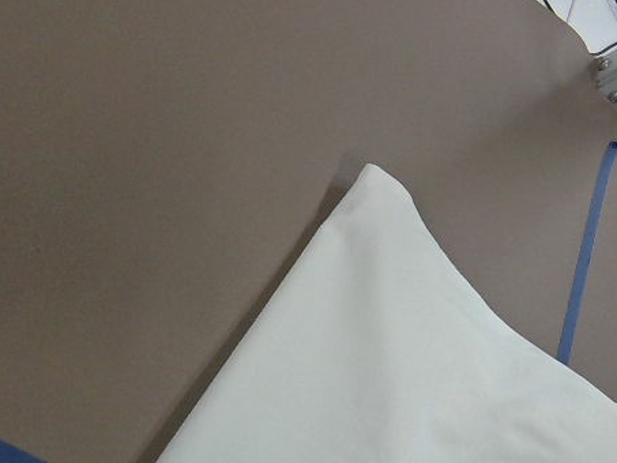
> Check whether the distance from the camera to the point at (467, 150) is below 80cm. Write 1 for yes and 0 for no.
1
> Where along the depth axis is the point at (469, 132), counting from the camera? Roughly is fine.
37cm
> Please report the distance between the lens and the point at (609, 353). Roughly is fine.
38cm
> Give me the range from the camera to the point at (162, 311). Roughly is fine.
26cm
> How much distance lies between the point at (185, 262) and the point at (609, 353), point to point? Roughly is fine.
27cm
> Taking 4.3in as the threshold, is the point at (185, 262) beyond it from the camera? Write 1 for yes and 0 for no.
1
